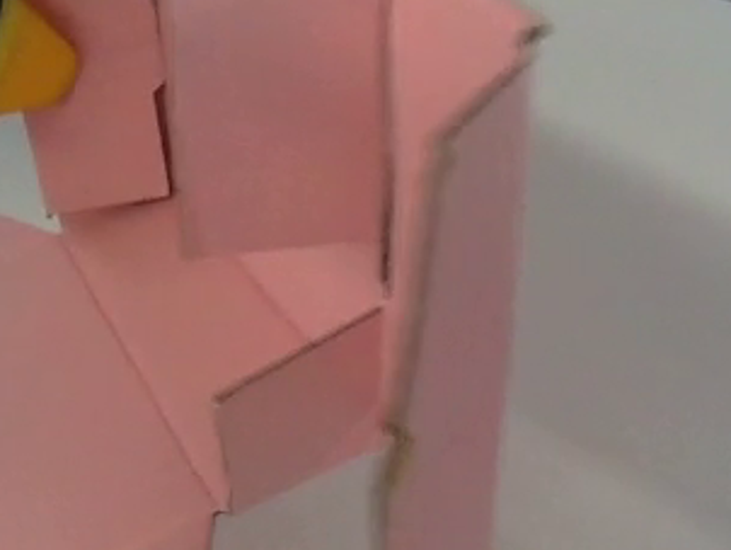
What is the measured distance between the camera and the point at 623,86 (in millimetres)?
466

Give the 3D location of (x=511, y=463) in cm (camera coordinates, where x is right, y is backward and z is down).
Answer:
(5.3, -33.3, 6.8)

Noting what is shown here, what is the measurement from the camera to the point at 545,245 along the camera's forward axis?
401mm

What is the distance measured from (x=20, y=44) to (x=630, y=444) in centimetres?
23.4

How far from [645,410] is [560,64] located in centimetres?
20.9

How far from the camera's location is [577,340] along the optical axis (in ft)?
1.203

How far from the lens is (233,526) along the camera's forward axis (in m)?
0.327

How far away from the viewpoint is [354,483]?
335 millimetres

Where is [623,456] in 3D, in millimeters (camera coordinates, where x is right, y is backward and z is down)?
(92, -330, 65)

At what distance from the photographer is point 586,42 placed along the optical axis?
0.491 metres

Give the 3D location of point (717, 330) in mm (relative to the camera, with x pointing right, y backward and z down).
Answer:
(139, -363, 22)

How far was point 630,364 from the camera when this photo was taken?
35.6 cm

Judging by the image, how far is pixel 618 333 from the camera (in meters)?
0.367

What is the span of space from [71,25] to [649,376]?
23.1cm

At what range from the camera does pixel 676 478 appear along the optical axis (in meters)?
0.321
